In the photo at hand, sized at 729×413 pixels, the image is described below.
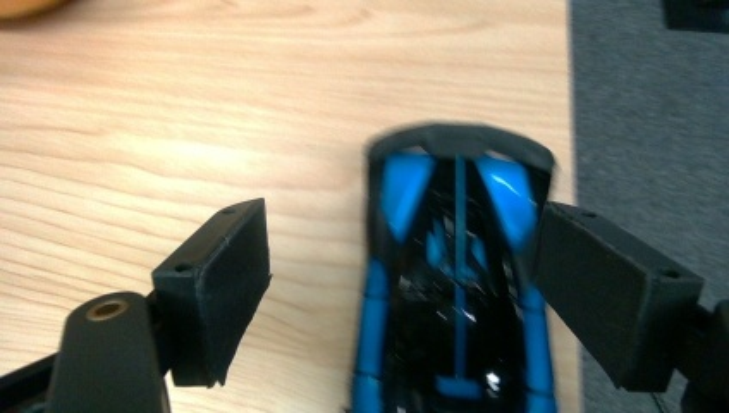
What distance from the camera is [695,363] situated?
2.45 inches

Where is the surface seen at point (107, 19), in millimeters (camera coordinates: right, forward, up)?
(-150, 217, 109)

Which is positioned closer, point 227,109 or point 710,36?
point 227,109

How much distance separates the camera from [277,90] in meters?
0.191

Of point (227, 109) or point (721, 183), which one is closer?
point (227, 109)

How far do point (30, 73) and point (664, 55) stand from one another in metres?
1.222

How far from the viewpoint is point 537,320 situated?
120 mm

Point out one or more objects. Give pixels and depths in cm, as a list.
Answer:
- toy car [456, 291]: 12.3 cm

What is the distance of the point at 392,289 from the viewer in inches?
4.98

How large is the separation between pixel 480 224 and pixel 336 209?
6.3 centimetres

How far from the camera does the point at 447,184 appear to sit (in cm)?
13.5

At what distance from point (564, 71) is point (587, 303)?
0.486 feet

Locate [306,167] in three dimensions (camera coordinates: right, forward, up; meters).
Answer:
(-0.026, 0.173, 0.018)

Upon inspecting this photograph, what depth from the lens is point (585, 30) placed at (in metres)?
0.973

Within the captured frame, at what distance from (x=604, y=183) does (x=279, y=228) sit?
863mm

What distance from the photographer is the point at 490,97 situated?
182 mm

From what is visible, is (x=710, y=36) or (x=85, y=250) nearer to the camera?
(x=85, y=250)

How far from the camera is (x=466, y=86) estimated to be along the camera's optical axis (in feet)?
0.608
